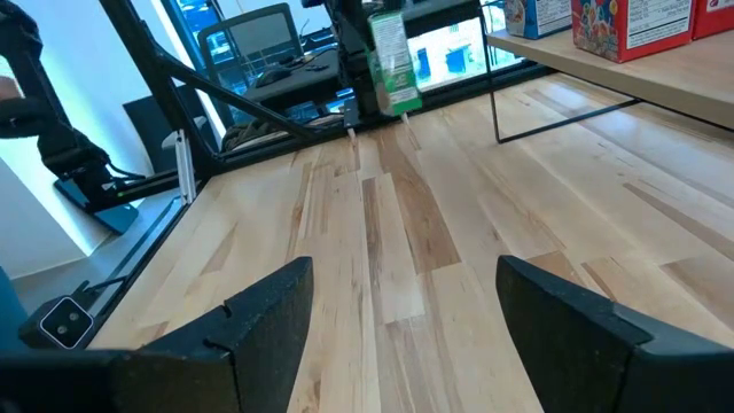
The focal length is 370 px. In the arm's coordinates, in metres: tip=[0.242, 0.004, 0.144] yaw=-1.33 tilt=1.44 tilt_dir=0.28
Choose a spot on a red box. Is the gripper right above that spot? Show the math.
Red box: pixel (707, 22)
Where the gripper would land: below the image
Gap right in the image ≈ 0.207 m
Gap up in the image ≈ 0.173 m
Image right, in the arm's axes = (cos(yaw), sin(yaw)) = (cos(-1.33), sin(-1.33)) = (0.238, -0.971)
Image up, in the arm's axes = (-sin(yaw), cos(yaw)) = (0.971, 0.238)
Move = gap right × image right + gap up × image up = 0.207 × (0.238, -0.971) + 0.173 × (0.971, 0.238) = (0.217, -0.160) m
Target = tip + move = (0.242, 0.004) + (0.217, -0.160) = (0.459, -0.156) m
Distance to move = √(0.217² + (-0.160)²) = 0.270 m
Lined up (within 0.02 m)? 0.270 ≥ 0.02, so no
